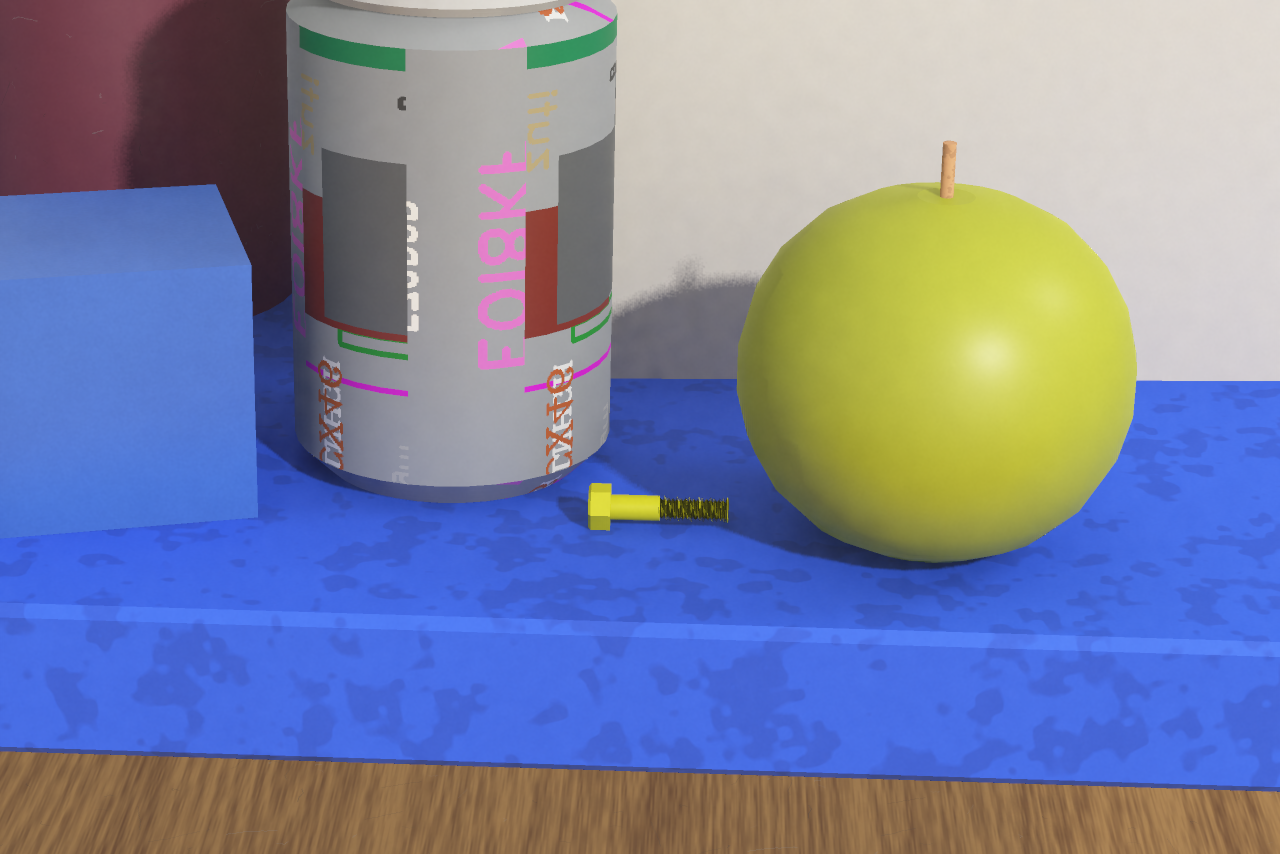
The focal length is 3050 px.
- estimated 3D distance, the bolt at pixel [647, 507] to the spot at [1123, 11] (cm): 15.1
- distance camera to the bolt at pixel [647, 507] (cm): 57.9
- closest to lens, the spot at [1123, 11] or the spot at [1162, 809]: spot at [1123, 11]
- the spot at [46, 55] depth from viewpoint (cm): 65.2
